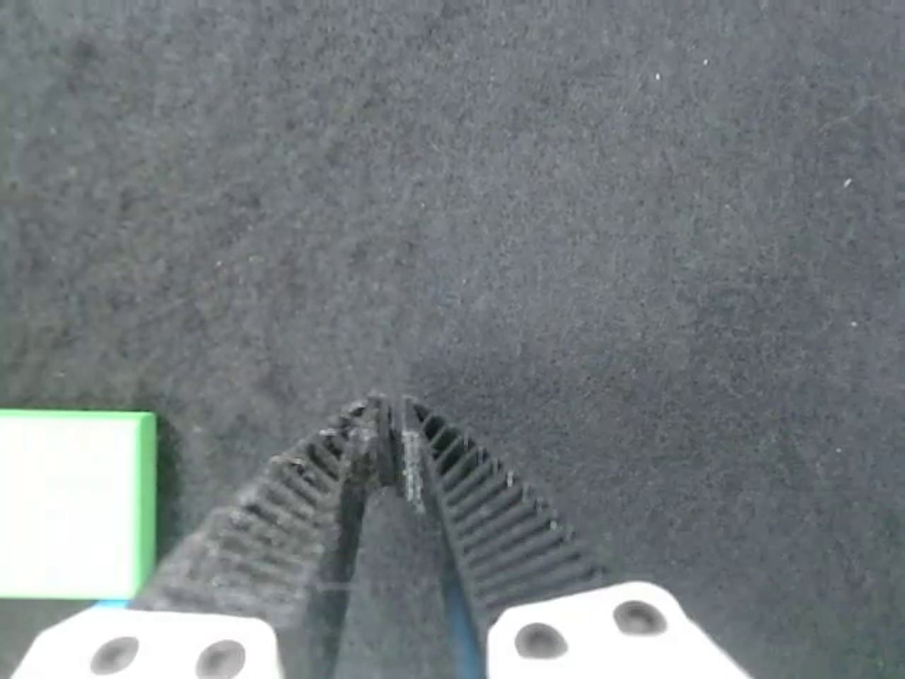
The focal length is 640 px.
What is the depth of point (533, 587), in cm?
8.3
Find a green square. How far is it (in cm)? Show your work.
Location: (71, 504)
Endpoints: (78, 410), (78, 599)
Apparent span = 599 − 410 = 189 px
Physical span ≈ 3.5 cm
Distance from the camera = focal length × physical span ÷ apparent span = 640 × 3.5 ÷ 189 = 11.9 cm
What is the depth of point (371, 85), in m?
0.13
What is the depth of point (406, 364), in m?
0.14
